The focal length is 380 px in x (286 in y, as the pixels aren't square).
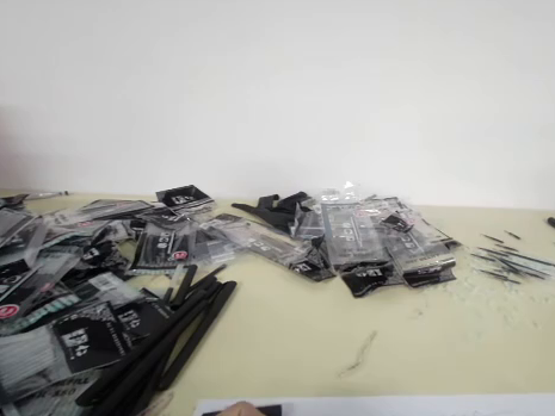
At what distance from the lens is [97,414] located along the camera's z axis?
31.0 cm

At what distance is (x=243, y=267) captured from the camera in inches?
18.45

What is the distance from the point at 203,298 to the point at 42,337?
12.5 centimetres

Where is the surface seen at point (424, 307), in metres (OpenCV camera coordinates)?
(0.156, 0.137, 0.392)

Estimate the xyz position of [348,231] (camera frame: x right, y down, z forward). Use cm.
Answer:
(9.3, 3.9, 48.2)

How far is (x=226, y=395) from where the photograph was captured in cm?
32.8

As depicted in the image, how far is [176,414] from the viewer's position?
317mm

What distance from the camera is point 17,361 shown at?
34.5 cm

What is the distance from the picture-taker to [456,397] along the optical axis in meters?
0.301

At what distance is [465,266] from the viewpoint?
445 millimetres

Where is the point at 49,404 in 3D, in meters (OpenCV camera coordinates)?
(-0.155, 0.182, 0.333)

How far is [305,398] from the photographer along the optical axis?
12.37 inches

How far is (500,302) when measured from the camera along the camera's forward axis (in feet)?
1.272
